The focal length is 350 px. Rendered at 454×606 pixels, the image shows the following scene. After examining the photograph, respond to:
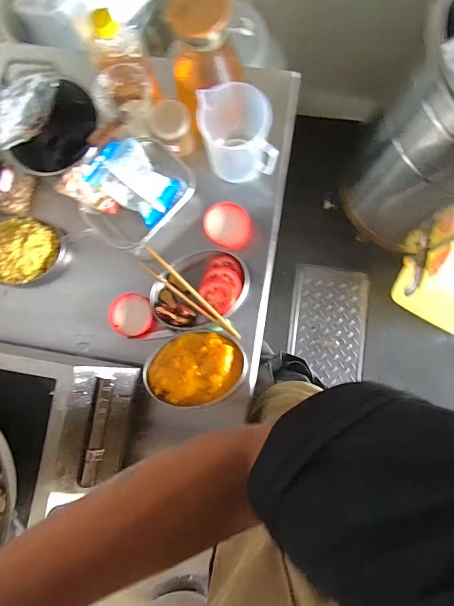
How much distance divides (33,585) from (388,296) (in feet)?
4.920

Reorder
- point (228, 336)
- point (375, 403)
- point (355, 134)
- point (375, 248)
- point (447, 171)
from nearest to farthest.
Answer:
1. point (375, 403)
2. point (228, 336)
3. point (447, 171)
4. point (355, 134)
5. point (375, 248)

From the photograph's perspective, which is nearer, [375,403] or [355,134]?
[375,403]

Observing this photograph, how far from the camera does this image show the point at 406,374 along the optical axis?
4.750 ft

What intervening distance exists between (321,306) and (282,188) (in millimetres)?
879

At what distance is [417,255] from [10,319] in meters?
1.177

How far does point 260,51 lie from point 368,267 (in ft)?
3.015

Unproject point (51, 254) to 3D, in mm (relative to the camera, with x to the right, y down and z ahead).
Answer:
(-340, -93, 671)

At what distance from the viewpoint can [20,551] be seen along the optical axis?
0.184 metres

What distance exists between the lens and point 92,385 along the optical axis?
0.541 metres

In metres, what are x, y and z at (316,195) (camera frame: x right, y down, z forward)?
(0.389, -0.468, 1.509)

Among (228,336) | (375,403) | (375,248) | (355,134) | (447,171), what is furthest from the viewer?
(375,248)

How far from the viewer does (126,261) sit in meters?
0.676

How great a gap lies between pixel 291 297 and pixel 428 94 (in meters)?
0.854

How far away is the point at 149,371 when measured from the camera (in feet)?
2.077

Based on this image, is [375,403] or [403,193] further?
[403,193]

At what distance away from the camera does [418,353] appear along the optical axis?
1.451 meters

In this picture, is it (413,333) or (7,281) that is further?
(413,333)

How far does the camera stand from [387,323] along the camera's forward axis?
1451 mm

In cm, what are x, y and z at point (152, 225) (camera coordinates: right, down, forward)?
(-14.3, -14.9, 66.4)

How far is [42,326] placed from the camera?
675mm

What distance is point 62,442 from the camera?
522 millimetres

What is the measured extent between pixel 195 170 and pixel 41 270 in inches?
14.04
